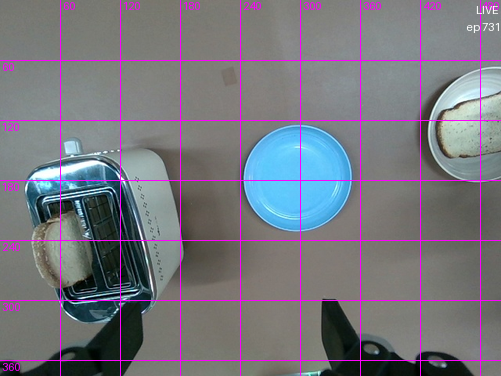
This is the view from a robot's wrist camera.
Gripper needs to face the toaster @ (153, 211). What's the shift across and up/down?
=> 14.6 centimeters to the left, then 0.3 centimeters up
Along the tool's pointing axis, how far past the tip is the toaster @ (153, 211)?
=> 31.0 centimeters
